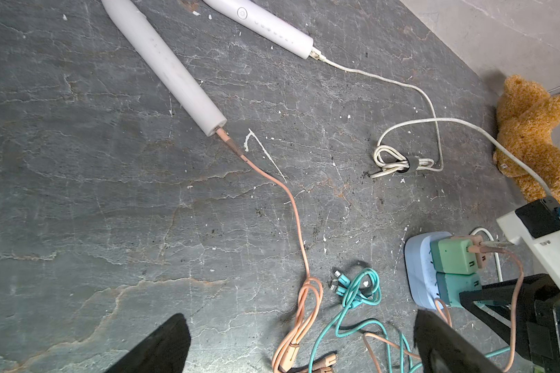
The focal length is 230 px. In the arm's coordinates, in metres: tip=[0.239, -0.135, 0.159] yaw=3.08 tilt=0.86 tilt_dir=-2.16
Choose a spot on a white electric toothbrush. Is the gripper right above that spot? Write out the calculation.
White electric toothbrush: at (282, 29)
Spot straight below the gripper: (225, 290)
Offset right in the picture ~ 0.038 m
Offset up in the picture ~ 0.272 m
Picture right, in the arm's axes = (cos(yaw), sin(yaw)) = (cos(3.08), sin(3.08)) = (-0.998, 0.062)
Picture up, in the arm's axes = (-sin(yaw), cos(yaw)) = (-0.062, -0.998)
Move = offset right * picture right + offset up * picture up = 0.038 * (-0.998, 0.062) + 0.272 * (-0.062, -0.998) = (-0.055, -0.269) m
Target = tip + move = (0.239, -0.135) + (-0.055, -0.269) = (0.184, -0.404) m
Length of the move = sqrt((-0.055)**2 + (-0.269)**2) = 0.275 m
Lined up (within 0.02 m)? 0.275 >= 0.02, so no
